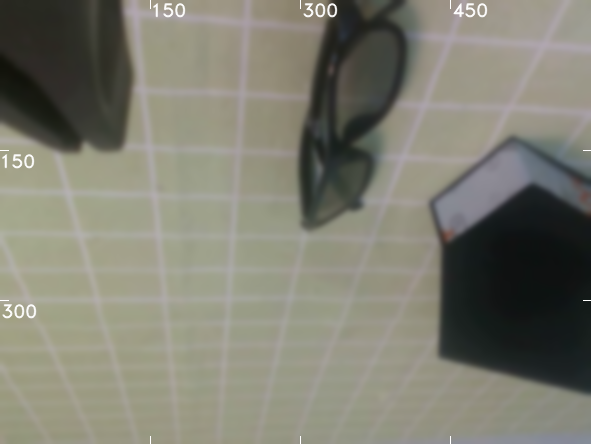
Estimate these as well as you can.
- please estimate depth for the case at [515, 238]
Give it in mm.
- Approx. 349 mm.
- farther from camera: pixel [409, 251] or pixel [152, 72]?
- Pixel [409, 251].
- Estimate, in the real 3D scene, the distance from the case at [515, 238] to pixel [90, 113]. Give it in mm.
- Approx. 306 mm.
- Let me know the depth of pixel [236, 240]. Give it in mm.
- Approx. 401 mm.
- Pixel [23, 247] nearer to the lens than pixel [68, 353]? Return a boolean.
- True
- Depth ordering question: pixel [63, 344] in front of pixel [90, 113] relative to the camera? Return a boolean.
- False
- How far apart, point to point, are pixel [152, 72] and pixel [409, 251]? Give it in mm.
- Approx. 237 mm.
